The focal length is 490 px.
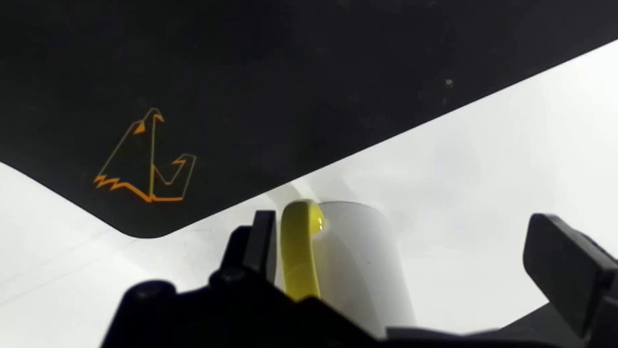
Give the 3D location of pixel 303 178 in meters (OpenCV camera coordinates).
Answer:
(-0.003, 0.002, 0.258)

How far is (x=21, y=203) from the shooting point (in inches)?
10.16

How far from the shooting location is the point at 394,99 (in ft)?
0.728

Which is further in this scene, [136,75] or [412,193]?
[412,193]

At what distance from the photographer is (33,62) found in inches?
7.59

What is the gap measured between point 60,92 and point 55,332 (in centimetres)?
24.3

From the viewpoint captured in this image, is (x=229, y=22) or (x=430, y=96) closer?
(x=229, y=22)

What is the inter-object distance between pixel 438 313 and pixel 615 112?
22.0 cm

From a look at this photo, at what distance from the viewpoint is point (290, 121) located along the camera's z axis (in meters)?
0.227

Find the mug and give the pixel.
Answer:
(365, 265)

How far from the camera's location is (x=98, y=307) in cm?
34.8

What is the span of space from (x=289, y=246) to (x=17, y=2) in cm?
13.9

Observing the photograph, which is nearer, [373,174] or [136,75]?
[136,75]

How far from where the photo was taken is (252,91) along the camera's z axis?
212mm

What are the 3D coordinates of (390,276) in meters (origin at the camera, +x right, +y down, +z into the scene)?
(0.042, 0.053, 0.252)

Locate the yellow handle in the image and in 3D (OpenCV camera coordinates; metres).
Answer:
(297, 251), at (-0.005, 0.034, 0.215)

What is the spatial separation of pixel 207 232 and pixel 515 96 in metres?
0.183

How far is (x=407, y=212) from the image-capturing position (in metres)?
0.289

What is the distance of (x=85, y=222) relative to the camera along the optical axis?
274 mm
